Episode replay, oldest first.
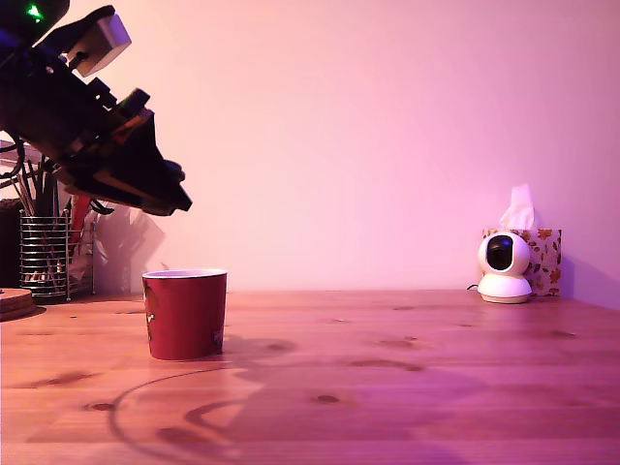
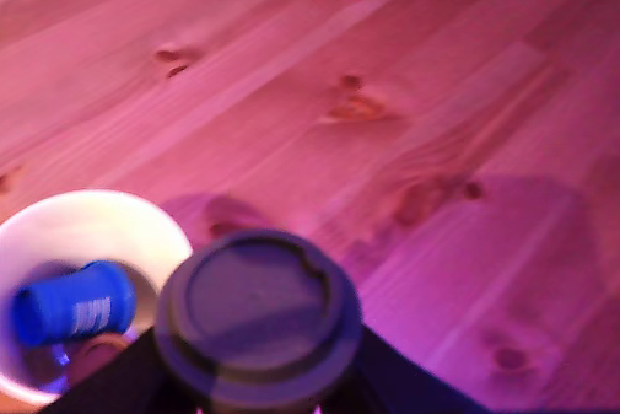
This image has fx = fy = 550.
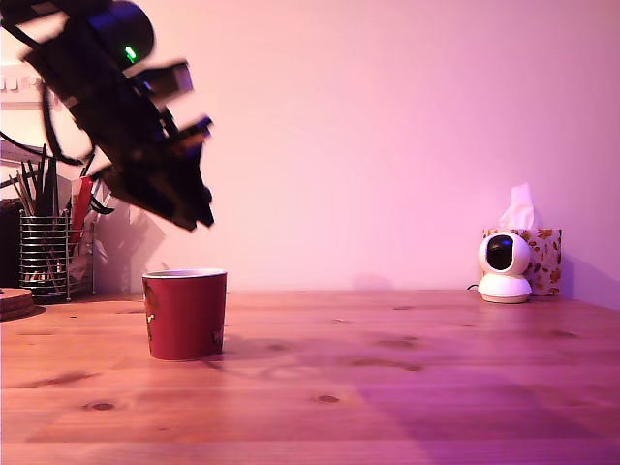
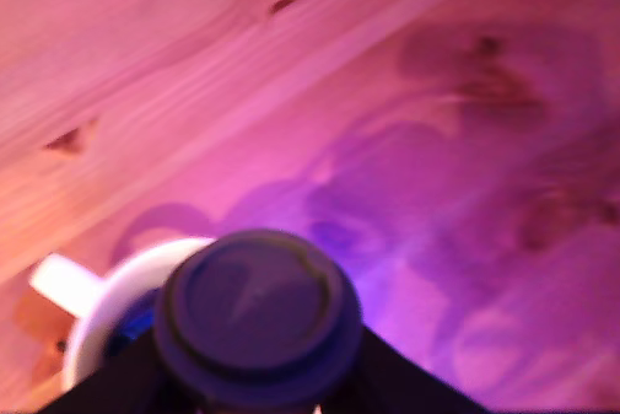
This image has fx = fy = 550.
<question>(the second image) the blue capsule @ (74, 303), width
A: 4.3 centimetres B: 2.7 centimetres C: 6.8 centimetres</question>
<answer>B</answer>
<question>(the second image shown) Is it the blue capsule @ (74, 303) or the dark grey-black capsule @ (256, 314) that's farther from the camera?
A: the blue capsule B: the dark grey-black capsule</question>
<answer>A</answer>
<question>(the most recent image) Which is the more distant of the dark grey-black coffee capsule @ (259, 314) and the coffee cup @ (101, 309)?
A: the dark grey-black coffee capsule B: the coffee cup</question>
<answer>B</answer>
